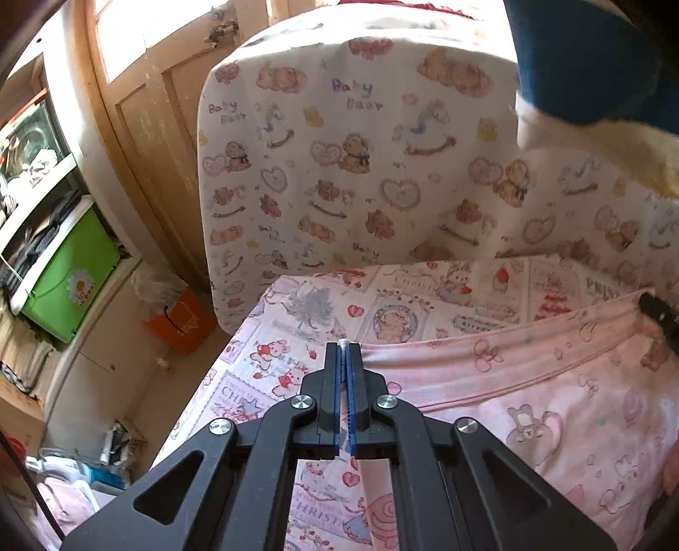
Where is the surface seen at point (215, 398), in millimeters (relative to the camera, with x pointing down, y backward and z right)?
(67, -129, -71)

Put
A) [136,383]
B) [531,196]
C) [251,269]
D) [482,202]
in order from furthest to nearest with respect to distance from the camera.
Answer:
1. [136,383]
2. [251,269]
3. [482,202]
4. [531,196]

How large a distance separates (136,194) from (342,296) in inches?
36.73

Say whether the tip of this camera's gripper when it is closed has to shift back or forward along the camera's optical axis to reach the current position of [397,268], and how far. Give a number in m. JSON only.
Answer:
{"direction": "forward", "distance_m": 0.060}

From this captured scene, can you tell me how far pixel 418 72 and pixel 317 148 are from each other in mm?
104

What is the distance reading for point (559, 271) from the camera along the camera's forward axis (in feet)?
0.492

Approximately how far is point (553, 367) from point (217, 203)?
0.338 m

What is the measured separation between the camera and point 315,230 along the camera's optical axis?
27.6 centimetres

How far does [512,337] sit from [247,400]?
6.37 inches

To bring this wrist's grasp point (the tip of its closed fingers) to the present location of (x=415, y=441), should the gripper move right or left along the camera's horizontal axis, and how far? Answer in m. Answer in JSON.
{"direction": "right", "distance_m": 0.022}

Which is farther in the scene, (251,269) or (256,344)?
(251,269)

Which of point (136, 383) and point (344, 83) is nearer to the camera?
point (344, 83)

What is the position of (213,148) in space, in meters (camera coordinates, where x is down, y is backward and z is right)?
(-0.135, -0.215, -0.126)

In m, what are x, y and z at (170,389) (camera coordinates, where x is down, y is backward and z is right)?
(0.383, -0.742, -0.606)

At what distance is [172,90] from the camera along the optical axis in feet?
1.165

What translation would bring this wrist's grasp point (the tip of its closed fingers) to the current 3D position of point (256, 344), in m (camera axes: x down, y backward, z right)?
(0.003, -0.020, -0.049)

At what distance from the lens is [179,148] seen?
1.598 feet

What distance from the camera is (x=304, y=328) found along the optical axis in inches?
6.10

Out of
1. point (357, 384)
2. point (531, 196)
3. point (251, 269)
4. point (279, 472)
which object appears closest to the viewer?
point (279, 472)

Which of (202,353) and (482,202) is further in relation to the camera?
(202,353)

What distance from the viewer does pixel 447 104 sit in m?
0.128

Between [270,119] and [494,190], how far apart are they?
0.190m

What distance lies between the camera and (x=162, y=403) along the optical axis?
71.0 centimetres

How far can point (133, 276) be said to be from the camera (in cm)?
67.7

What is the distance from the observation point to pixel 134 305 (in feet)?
2.288

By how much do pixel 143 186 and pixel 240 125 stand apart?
0.779 meters

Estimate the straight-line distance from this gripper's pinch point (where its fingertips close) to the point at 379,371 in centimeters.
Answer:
2.5
